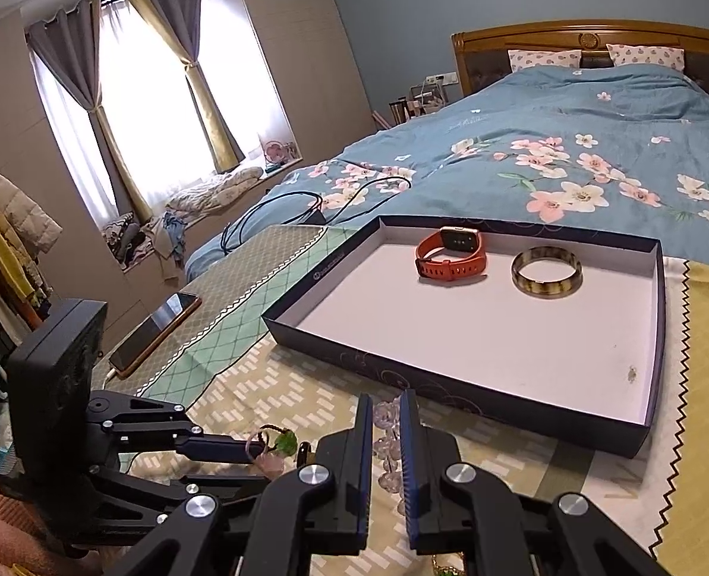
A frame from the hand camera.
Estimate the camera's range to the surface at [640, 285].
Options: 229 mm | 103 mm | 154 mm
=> 229 mm
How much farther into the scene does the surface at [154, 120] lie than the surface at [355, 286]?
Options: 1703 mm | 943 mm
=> 1703 mm
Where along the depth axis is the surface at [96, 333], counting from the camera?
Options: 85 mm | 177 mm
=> 177 mm
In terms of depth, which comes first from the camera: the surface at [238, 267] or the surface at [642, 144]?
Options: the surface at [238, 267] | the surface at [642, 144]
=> the surface at [238, 267]
